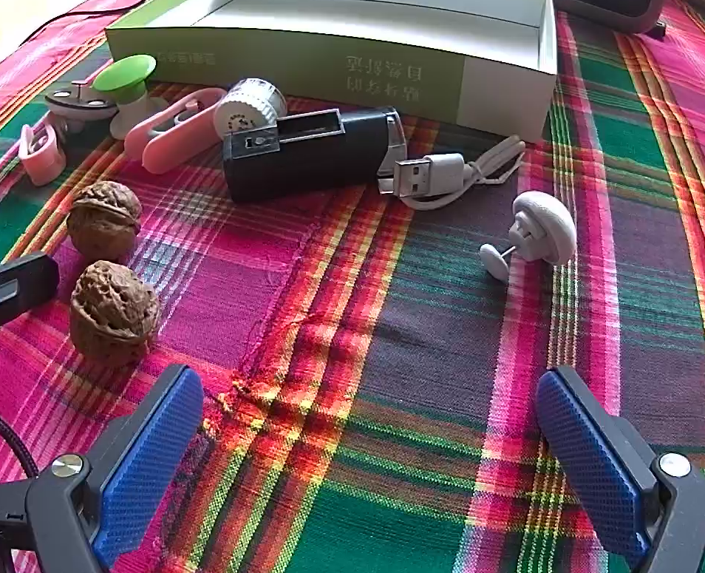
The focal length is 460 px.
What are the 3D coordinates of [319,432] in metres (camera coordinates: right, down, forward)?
(-0.009, 0.038, 0.114)

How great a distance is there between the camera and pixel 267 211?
0.528 feet

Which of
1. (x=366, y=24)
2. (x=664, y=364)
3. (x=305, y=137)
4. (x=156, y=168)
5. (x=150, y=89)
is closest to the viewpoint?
(x=664, y=364)

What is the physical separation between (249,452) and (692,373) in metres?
0.136

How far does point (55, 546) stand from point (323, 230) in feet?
0.412

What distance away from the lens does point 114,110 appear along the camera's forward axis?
7.84 inches

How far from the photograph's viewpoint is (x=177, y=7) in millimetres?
250

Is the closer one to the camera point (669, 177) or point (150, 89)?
point (669, 177)

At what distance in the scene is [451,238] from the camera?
151 mm

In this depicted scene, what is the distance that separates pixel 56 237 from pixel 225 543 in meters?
0.137

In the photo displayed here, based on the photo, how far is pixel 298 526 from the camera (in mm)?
99

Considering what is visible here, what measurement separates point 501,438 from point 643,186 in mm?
130

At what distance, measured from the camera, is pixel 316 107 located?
0.647ft

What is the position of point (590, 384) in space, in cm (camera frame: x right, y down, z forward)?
(6.8, 3.0, 11.7)

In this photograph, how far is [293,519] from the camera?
10.0 centimetres

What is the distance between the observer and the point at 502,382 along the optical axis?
12.0 cm

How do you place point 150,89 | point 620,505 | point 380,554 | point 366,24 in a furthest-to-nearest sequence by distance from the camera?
point 366,24, point 150,89, point 380,554, point 620,505

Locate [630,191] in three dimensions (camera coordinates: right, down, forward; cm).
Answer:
(11.7, -3.8, 16.3)

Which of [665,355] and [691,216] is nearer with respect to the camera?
[665,355]

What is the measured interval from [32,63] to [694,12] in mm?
703

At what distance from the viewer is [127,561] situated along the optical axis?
9.1cm

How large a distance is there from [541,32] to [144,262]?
265 millimetres

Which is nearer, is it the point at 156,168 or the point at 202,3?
the point at 156,168
